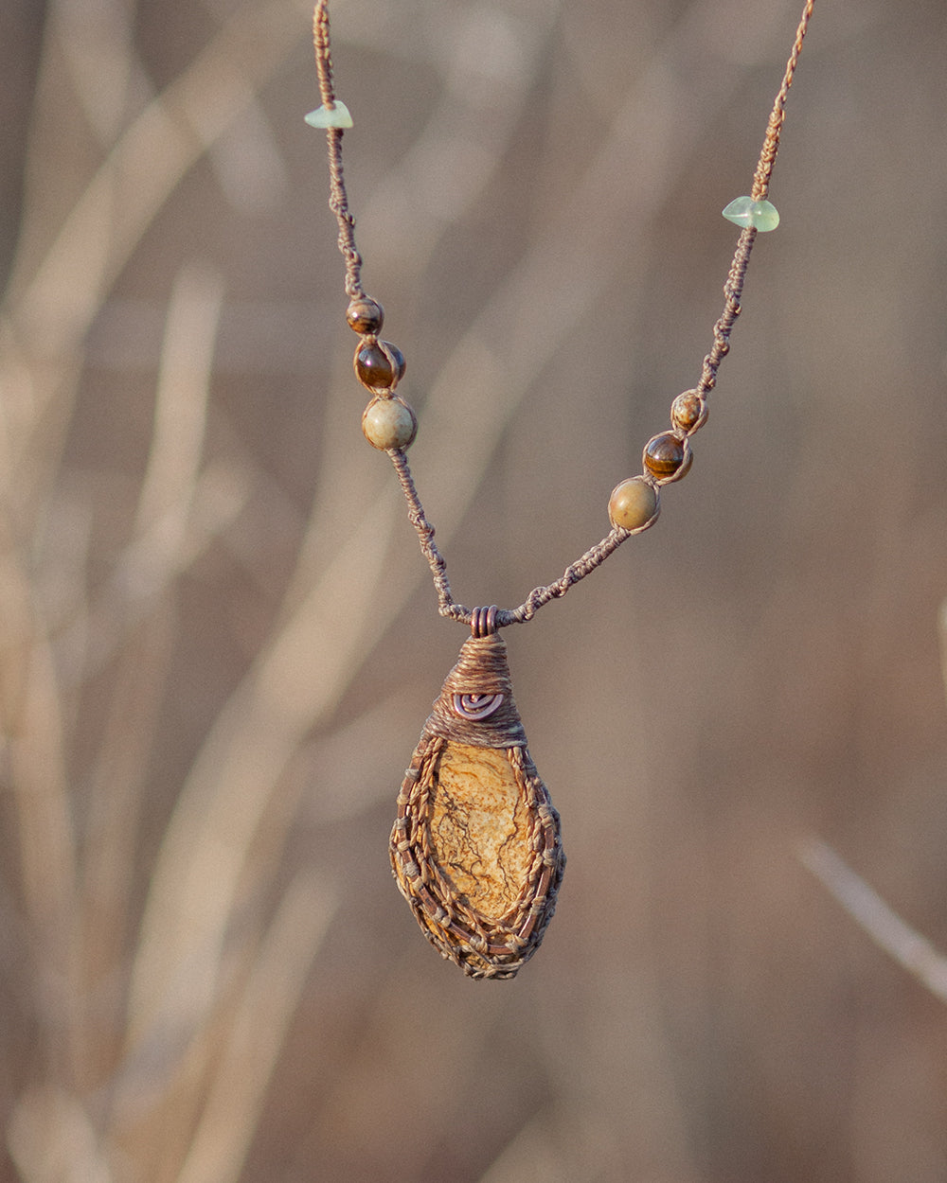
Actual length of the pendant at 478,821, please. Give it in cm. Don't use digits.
Six centimetres
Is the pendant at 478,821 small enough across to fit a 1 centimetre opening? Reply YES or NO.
NO
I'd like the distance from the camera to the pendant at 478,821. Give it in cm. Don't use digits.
Twenty-four centimetres
